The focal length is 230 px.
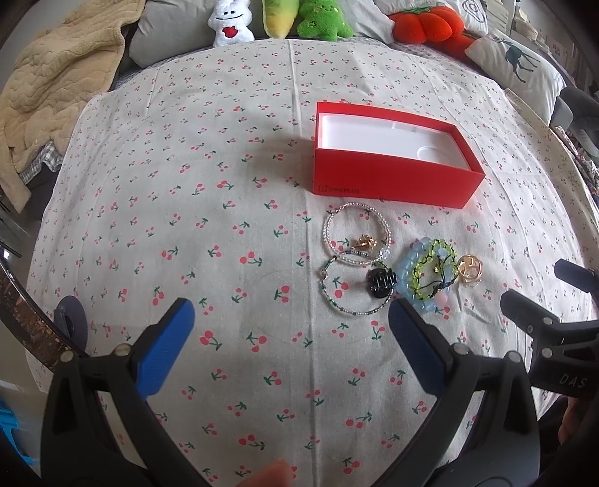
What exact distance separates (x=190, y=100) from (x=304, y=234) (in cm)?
32.4

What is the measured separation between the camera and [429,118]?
209 mm

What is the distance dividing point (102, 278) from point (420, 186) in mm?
341

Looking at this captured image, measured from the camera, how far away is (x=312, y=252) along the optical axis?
0.191 metres

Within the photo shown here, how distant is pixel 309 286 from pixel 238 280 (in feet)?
0.187

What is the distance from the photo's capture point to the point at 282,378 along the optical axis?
0.451 ft

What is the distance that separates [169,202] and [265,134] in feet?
0.458

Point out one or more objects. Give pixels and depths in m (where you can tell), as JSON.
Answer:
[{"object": "open red box", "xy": [393, 180], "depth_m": 0.193}, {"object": "pearl bracelet", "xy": [356, 233]}, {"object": "thin beaded bracelet", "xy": [337, 295]}, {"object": "beige blanket", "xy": [56, 86]}]

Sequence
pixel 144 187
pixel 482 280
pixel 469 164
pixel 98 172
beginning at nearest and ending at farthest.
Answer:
pixel 482 280 → pixel 469 164 → pixel 144 187 → pixel 98 172

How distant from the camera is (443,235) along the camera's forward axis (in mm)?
195

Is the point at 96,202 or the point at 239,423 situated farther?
the point at 96,202

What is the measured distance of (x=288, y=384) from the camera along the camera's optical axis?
0.443ft

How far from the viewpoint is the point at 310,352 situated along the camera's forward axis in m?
0.147

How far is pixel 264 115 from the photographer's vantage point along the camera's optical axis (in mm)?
282

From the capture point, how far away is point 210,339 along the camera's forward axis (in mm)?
154

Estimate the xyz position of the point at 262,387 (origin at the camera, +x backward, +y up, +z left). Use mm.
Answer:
(-135, -105, 19)

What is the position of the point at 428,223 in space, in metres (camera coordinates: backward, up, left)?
(-0.201, 0.013, -0.139)

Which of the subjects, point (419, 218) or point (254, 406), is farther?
point (419, 218)
